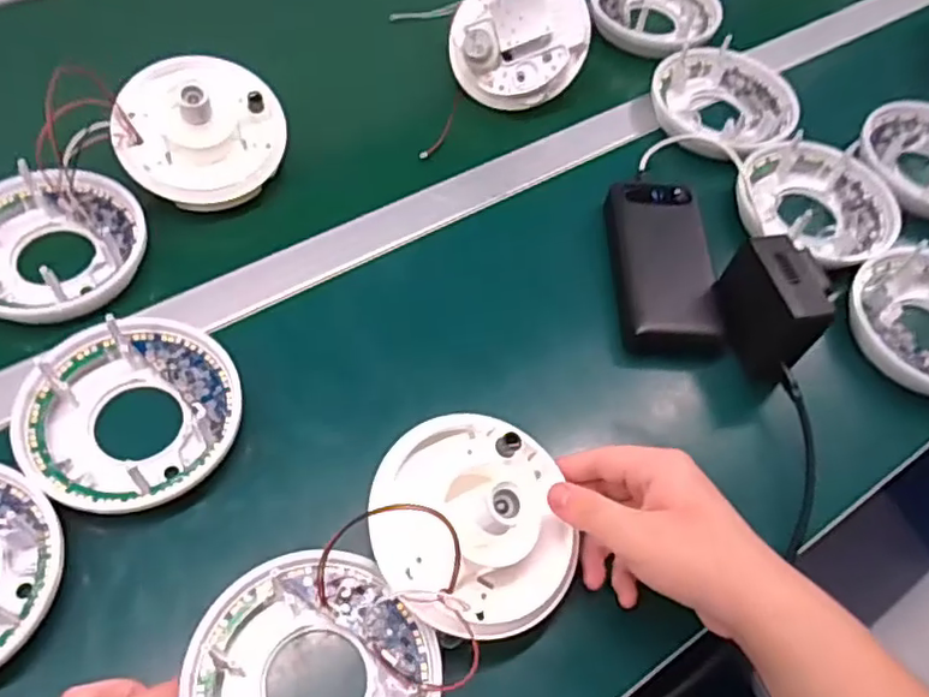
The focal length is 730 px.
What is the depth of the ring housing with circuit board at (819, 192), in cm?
61.4
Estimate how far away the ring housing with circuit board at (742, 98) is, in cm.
67.2
